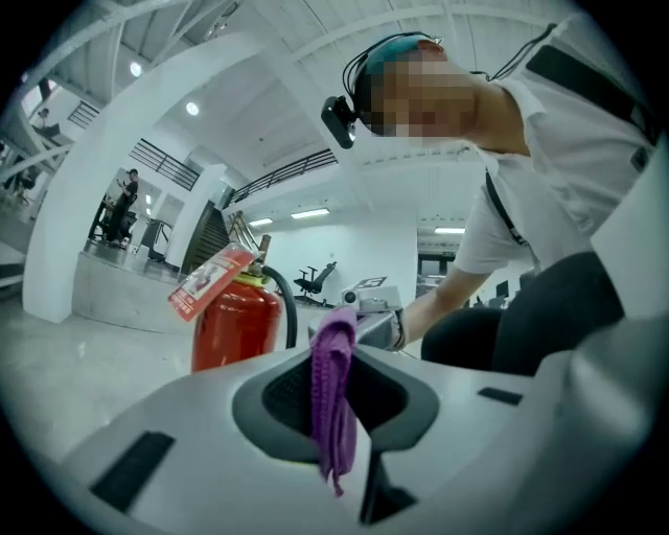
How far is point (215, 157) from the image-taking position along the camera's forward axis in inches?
185.91

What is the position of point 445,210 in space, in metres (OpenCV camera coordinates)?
(2.680, -1.364, 3.171)

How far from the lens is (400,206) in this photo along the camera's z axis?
3433 millimetres

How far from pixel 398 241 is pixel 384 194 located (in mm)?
1087

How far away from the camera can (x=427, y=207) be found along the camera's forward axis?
3.259 m

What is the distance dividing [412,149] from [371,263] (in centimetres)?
229.6

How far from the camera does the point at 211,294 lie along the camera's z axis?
0.165m

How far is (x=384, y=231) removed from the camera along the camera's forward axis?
3453 mm

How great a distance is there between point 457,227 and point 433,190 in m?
1.515

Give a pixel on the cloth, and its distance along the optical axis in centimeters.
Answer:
(331, 397), 8.0 centimeters

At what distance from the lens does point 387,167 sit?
7.582 feet

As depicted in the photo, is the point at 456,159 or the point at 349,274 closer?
the point at 456,159

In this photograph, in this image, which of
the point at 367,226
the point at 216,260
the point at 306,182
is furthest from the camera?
the point at 367,226

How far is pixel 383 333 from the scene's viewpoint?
151mm

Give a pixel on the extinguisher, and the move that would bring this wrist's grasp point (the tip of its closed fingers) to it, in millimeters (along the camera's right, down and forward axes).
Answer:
(234, 325), offset (-132, 20, 64)

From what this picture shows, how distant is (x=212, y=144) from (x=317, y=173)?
5149mm

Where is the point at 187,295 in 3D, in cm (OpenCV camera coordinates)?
(-19.0, 3.6, 16.2)

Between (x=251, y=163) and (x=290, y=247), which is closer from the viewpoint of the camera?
(x=290, y=247)

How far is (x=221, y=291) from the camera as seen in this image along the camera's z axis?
171mm
